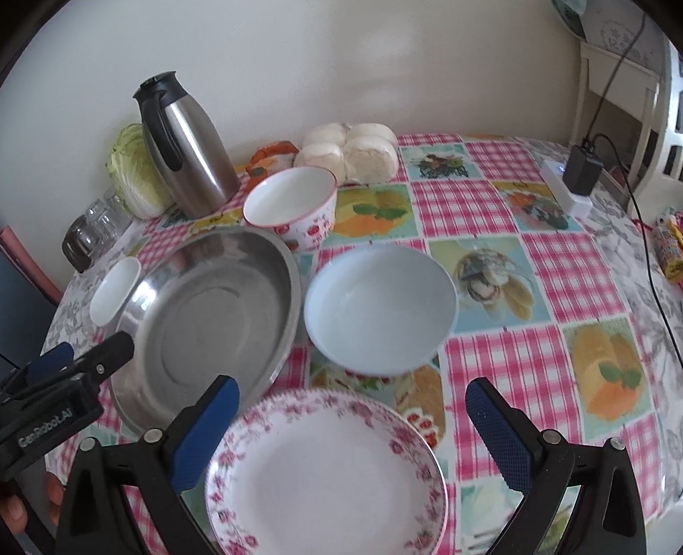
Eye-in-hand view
[request] Order the floral plate @ <327, 473> and the spot at <289, 277> by distance to the camera: which is closest?
[reply] the floral plate @ <327, 473>
[request] Which is further off, the table @ <545, 269> or the spot at <243, 121>?
[reply] the spot at <243, 121>
[request] depth check: the spot at <558, 329> beyond the spot at <329, 116>? (yes/no)
[reply] no
